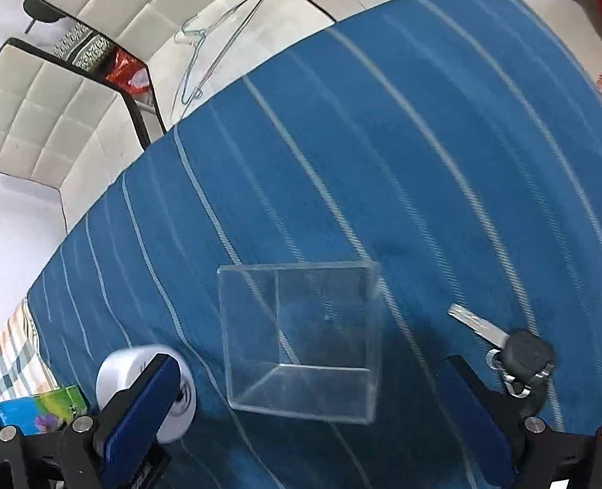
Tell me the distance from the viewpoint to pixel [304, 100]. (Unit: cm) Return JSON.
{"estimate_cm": 16.9}

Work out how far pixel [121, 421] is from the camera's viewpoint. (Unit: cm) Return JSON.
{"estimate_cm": 6.4}

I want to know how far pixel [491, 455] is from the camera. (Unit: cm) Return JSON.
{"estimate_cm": 5.8}

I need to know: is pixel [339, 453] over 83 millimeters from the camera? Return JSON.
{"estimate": true}

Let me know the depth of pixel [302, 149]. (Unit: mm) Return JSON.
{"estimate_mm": 169}

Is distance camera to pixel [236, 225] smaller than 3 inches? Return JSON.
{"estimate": false}

